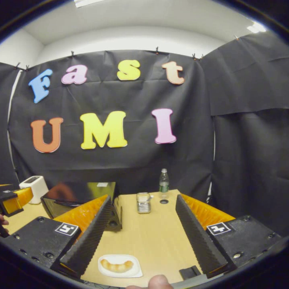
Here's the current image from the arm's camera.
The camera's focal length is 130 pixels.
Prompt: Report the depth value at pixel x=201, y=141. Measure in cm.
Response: 101.3 centimeters

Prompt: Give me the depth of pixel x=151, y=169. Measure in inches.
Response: 38.3 inches

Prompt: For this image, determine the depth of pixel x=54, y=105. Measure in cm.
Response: 81.5 centimeters

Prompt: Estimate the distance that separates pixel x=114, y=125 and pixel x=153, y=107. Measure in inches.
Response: 13.5 inches

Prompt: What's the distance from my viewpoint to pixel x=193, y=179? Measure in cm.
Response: 101.4 centimeters

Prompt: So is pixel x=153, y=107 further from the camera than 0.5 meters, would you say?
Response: yes

